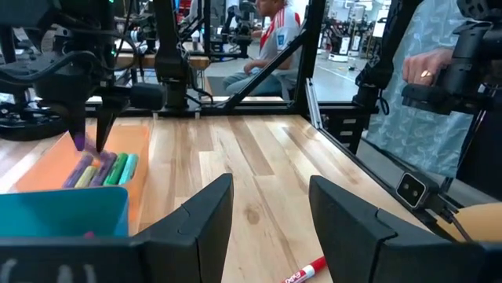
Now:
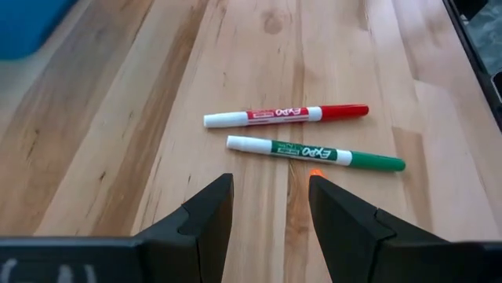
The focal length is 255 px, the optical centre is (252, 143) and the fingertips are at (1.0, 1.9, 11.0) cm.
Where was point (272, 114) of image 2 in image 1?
out of view
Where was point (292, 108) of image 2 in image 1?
[294, 274]
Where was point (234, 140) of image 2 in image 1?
out of view
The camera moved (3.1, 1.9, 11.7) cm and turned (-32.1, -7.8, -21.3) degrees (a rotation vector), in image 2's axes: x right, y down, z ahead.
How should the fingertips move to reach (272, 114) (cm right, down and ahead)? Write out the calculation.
Match in image 1: out of view, so can't triangulate
Depth by eye ≈ 18.6 cm
Right of the camera = (x - centre x) * depth / focal length = (272 - 252) * 18.6 / 255 = 1.5 cm
Down from the camera = (y - centre y) * depth / focal length = (114 - 143) * 18.6 / 255 = -2.1 cm
From the fingertips = (right, down, depth) - fingertips = (1.5, -2.1, 18.6) - (1.0, 1.9, 11.0) = (0.5, -4.0, 7.6) cm
Between the fingers? no
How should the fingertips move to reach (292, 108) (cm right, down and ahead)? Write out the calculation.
Match in image 1: (294, 274)
Lens distortion: small
Without the rotation = (294, 274) rotated by (32.1, 7.8, 21.3) degrees = (302, 137)
Disparity in y = 137 - 108 = 29 px
Pixels from centre = 137 - 143 = -6 px
Depth = (focal length * move down - pixels from centre * move ahead) / disparity = (255 * 1.9 - (-6) * 11.7) / 29 = (484.5 - (-70.2)) / 29 = 554.7 / 29 = 19.1 cm
Right of the camera = (x - centre x) * depth / focal length = (292 - 252) * 19.1 / 255 = 3.0 cm
Down from the camera = (y - centre y) * depth / focal length = (108 - 143) * 19.1 / 255 = -2.6 cm
From the fingertips = (right, down, depth) - fingertips = (3.0, -2.6, 19.1) - (1.0, 1.9, 11.0) = (2.0, -4.5, 8.1) cm
Between the fingers? no
